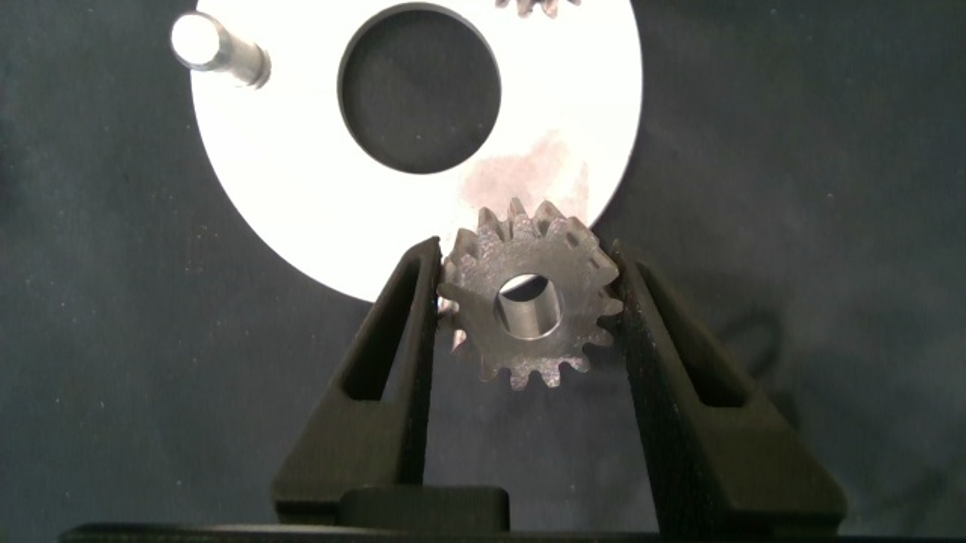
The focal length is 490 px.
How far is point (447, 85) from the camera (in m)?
0.155
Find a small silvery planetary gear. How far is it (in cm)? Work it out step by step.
Position in the image: (529, 332)
Edge pixels: (461, 230), (584, 353)
Size in the image = √((584 − 461)² + (353 − 230)²) = 174 px
Real size ≈ 3.9 cm
Depth = focal length × real size ÷ size in the image = 490 × 3.9 ÷ 174 = 11.0 cm
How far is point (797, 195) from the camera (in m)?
0.171
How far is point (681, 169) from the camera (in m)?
0.167
